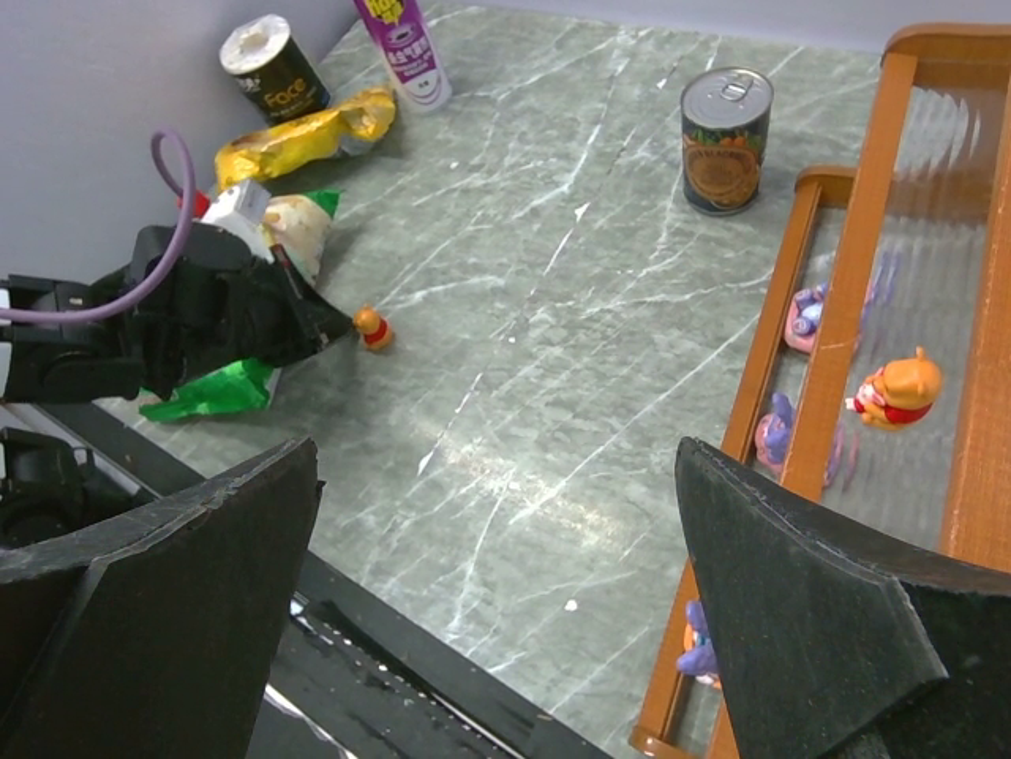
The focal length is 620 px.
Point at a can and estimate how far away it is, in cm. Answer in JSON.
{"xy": [729, 101], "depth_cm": 51.6}
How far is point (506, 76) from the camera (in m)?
0.772
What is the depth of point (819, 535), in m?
0.086
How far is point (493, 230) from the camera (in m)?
0.659
